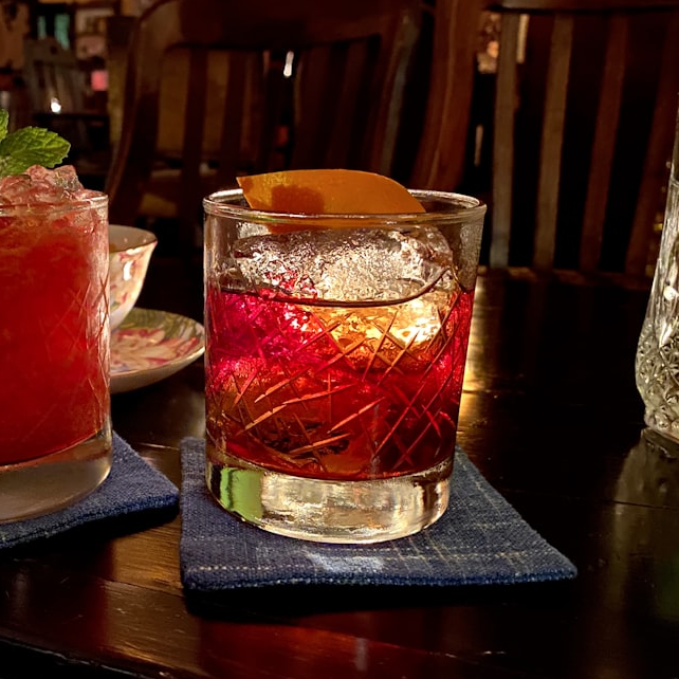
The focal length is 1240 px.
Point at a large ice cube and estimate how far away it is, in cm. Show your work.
Pixel: (347, 262)
Edge pixels: (235, 262), (453, 262)
Apparent span = 453 - 235 = 218 px
True span ~ 6.2 cm
Distance = focal length * true span / apparent span = 1240 * 6.2 / 218 = 35.3 cm
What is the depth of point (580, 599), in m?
0.335
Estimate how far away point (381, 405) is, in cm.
35.7
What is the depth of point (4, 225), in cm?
36.7
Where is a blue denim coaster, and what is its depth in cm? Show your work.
Pixel: (396, 562)
Edge pixels: (180, 543), (570, 562)
Apparent span = sqrt((570 - 180)**2 + (562 - 543)**2) = 390 px
True span ~ 10.9 cm
Distance = focal length * true span / apparent span = 1240 * 10.9 / 390 = 34.7 cm
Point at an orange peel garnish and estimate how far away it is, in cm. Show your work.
Pixel: (329, 193)
Edge pixels: (238, 184), (424, 207)
Apparent span = sqrt((424 - 238)**2 + (207 - 184)**2) = 187 px
True span ~ 5.6 cm
Distance = focal length * true span / apparent span = 1240 * 5.6 / 187 = 37.1 cm
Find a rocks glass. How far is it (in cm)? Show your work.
Pixel: (337, 365)
Edge pixels: (318, 539), (353, 216)
Apparent span = sqrt((353 - 318)**2 + (539 - 216)**2) = 325 px
True span ~ 9.4 cm
Distance = focal length * true span / apparent span = 1240 * 9.4 / 325 = 35.9 cm
